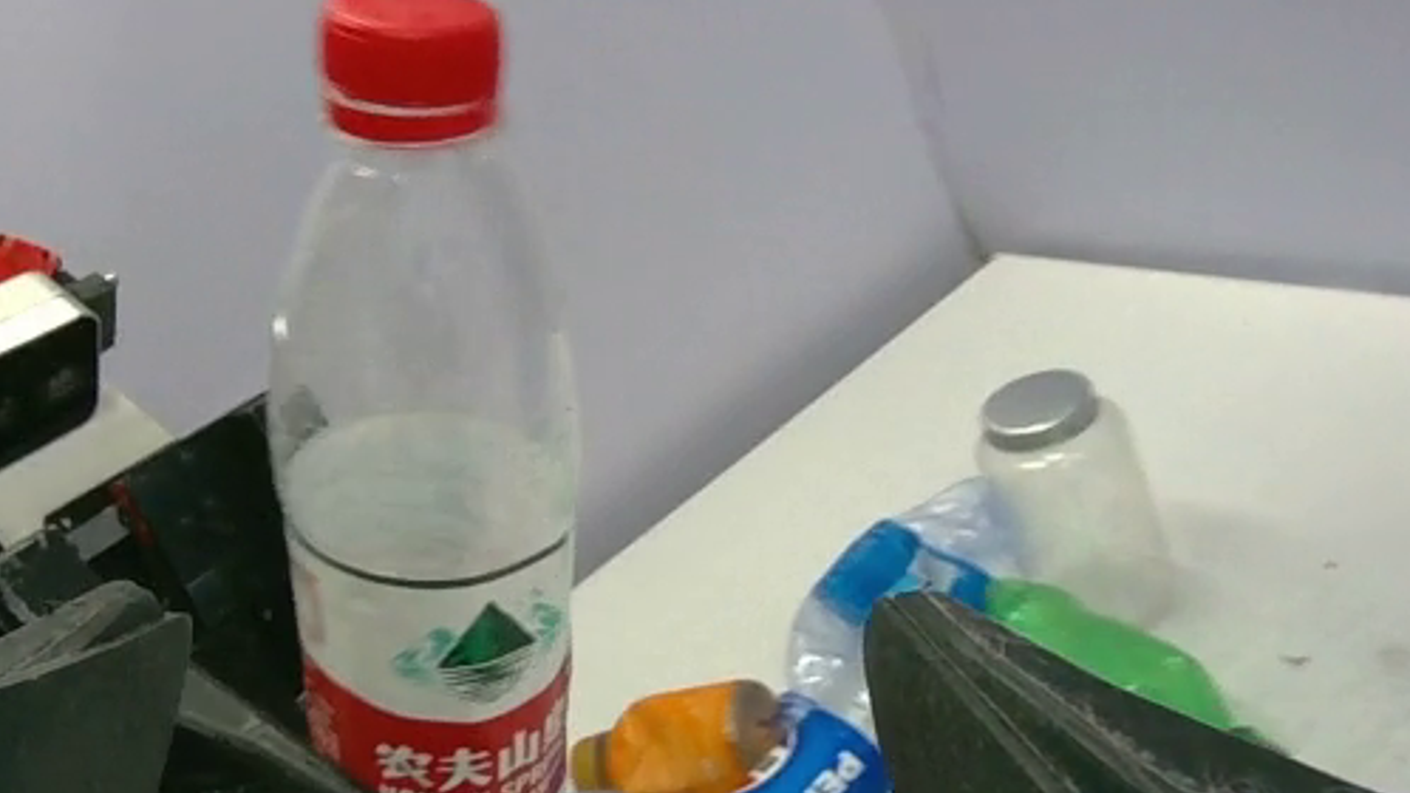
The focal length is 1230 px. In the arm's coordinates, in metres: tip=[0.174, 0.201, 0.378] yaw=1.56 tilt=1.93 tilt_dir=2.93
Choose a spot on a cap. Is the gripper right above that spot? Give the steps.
Cap: at (409, 35)
Going straight down, the gripper lands: below the picture
Error right in the picture: about 0.007 m
Error up in the picture: about 0.102 m
Picture right, in the arm's axes = (cos(yaw), sin(yaw)) = (cos(1.56), sin(1.56)) = (0.011, 1.000)
Picture up, in the arm's axes = (-sin(yaw), cos(yaw)) = (-1.000, 0.011)
Move = error right * picture right + error up * picture up = 0.007 * (0.011, 1.000) + 0.102 * (-1.000, 0.011) = (-0.102, 0.008) m
New position = tip + move = (0.174, 0.201) + (-0.102, 0.008) = (0.072, 0.209) m
Distance to move = sqrt((-0.102)^2 + 0.008^2) = 0.102 m
Lined up (within 0.02 m)? 0.102 >= 0.02, so no
